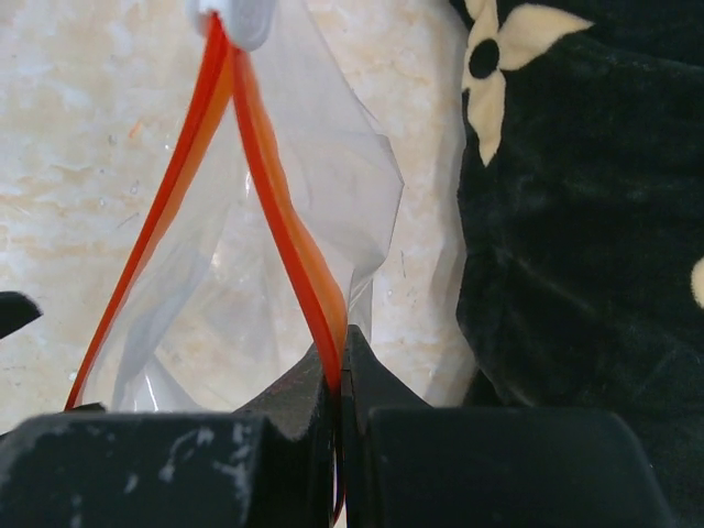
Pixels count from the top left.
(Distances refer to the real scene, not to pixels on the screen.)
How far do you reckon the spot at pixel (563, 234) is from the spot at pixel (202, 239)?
26.6 centimeters
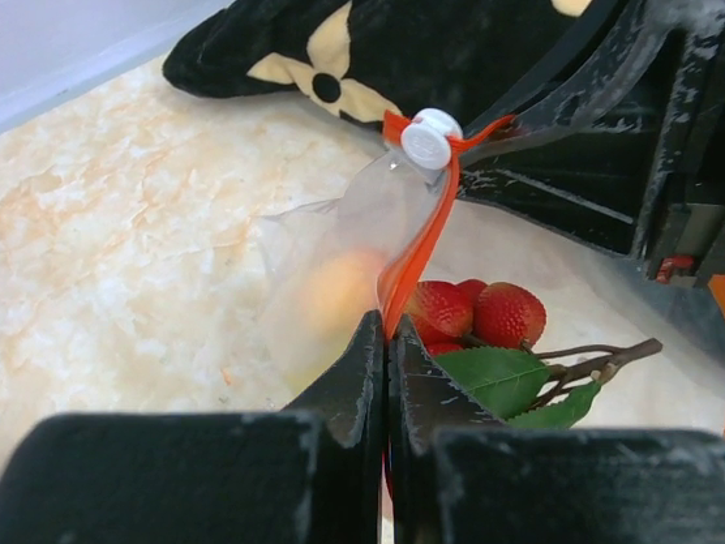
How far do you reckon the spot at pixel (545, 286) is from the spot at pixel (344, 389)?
41.2 centimeters
